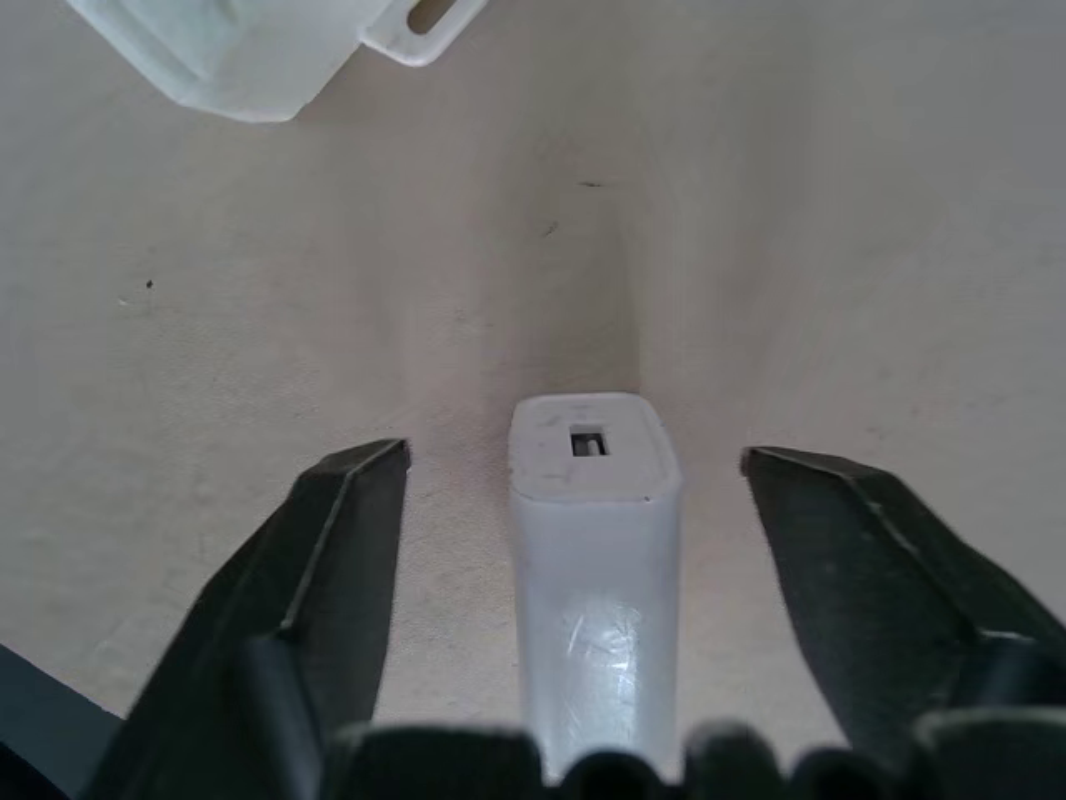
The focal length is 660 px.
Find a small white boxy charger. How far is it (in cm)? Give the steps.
Location: (593, 462)
Opposite edges: (517, 588), (677, 581)
Span in pixels = √((677 − 517)² + (588 − 581)²) = 160 px
Actual span ≈ 2.3 cm
Distance from the camera = focal length × actual span ÷ span in pixels = 660 × 2.3 ÷ 160 = 9.5 cm
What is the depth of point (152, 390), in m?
0.118
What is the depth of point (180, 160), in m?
0.104
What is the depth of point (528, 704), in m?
0.099
